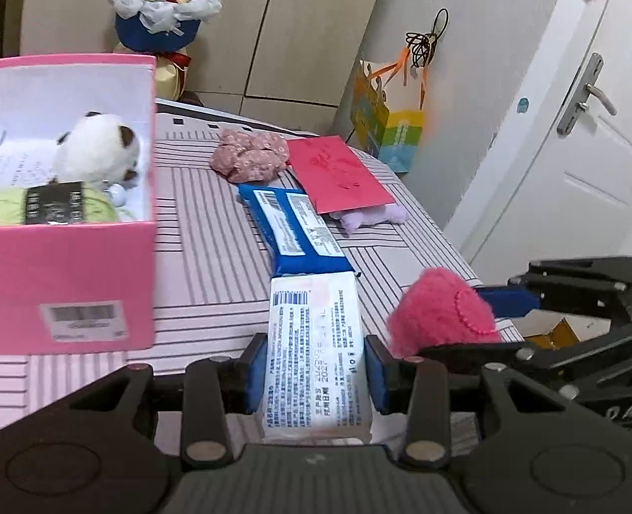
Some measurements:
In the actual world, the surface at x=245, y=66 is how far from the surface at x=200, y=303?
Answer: That's roughly 38 inches.
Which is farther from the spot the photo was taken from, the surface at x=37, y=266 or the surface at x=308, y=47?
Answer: The surface at x=308, y=47 sits farther back.
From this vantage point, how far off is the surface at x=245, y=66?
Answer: It's roughly 40 inches from the lens.
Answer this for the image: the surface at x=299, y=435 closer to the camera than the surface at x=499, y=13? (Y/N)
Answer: Y
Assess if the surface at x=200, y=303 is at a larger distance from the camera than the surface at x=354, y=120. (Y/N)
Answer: N
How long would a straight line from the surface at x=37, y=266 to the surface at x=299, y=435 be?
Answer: Just about 6 inches.
